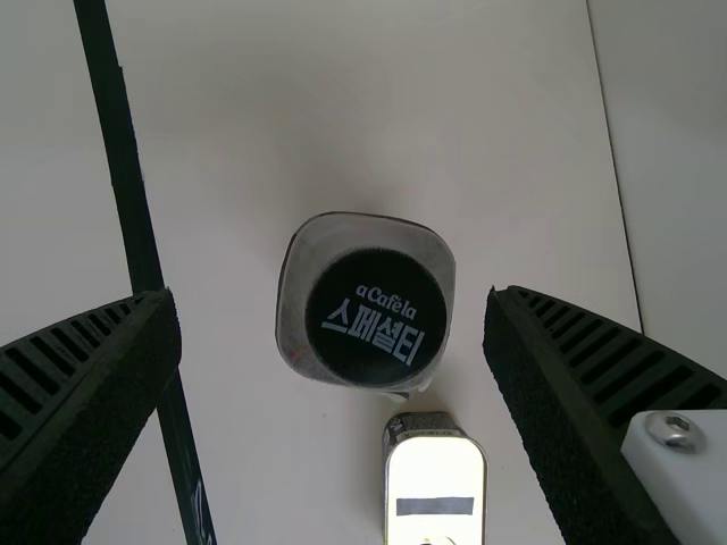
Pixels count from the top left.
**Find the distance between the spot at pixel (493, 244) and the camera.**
around 28.7 cm

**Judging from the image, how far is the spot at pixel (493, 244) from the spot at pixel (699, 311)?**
around 11.9 cm

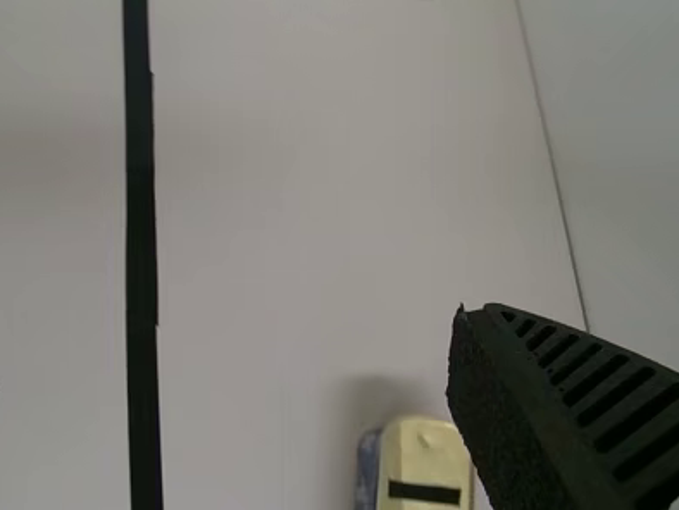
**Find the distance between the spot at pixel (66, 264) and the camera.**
around 39.4 cm

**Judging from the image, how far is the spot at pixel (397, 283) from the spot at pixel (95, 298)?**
around 19.6 cm

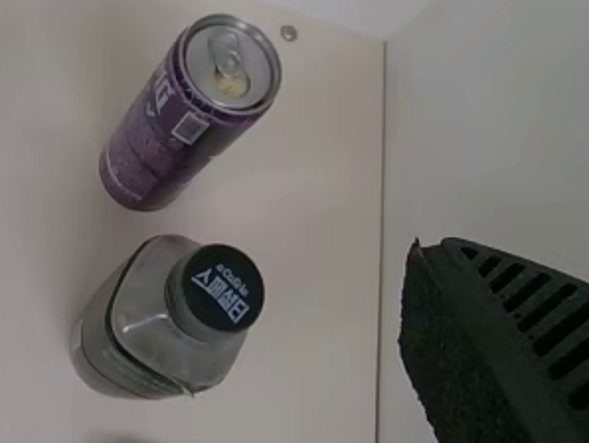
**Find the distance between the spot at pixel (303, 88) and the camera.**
around 58.3 cm

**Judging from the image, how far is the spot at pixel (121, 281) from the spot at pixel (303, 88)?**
around 27.6 cm

